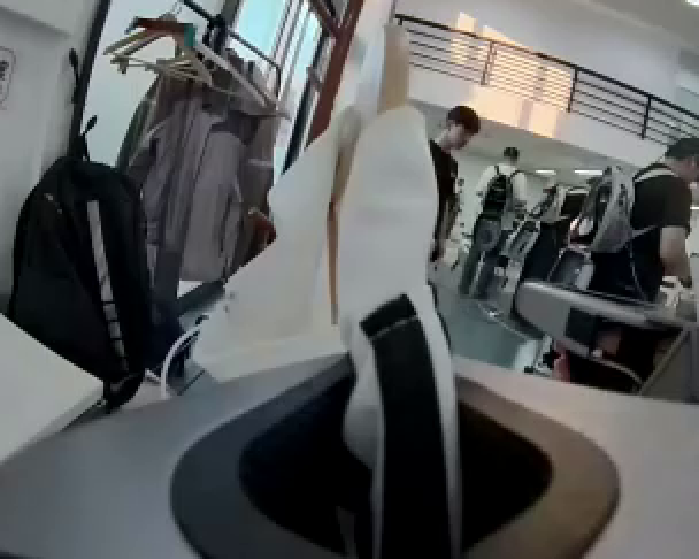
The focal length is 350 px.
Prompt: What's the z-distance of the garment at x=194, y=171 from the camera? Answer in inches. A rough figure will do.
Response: Depth: 46 inches.

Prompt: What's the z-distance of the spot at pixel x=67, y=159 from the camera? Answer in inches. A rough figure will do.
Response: Depth: 23 inches.

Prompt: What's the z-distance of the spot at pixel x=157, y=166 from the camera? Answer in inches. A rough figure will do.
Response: Depth: 44 inches.

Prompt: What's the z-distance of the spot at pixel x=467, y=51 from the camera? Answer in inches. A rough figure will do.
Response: Depth: 168 inches.

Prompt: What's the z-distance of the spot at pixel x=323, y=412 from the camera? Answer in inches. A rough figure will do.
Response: Depth: 4 inches.

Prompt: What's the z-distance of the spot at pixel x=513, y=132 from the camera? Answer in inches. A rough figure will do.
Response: Depth: 181 inches.

